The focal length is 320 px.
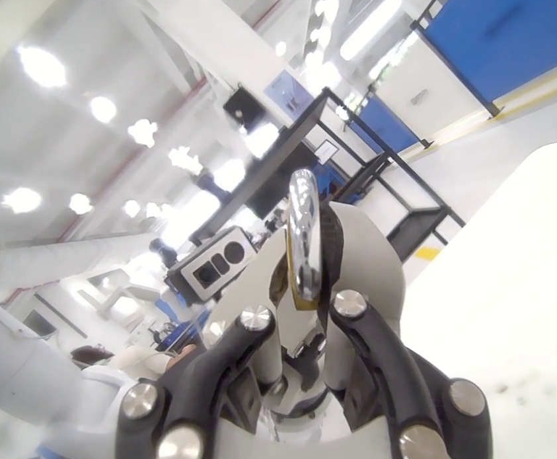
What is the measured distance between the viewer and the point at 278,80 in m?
3.349

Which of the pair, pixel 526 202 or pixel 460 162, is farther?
pixel 460 162

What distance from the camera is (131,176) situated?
532.8cm

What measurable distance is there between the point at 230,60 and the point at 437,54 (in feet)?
6.575

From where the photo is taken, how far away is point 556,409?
22.8 cm

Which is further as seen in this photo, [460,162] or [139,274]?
[139,274]

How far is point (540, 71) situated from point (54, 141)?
507.2cm

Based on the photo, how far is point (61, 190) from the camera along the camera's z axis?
4.719 metres

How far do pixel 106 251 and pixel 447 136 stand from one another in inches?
211.53

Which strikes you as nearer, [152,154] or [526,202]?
[526,202]

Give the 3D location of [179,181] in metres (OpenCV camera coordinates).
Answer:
(-1.687, -0.828, 5.647)

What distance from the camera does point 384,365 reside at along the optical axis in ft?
0.238

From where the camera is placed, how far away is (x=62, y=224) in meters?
5.165

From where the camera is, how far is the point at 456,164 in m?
2.806

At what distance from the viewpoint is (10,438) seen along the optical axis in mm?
4012

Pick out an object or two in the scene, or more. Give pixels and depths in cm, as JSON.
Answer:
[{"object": "silver shackle", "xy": [302, 211], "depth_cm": 10.4}]

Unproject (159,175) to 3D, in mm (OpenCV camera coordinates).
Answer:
(-1982, -910, 5548)

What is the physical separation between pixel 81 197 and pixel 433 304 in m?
5.662
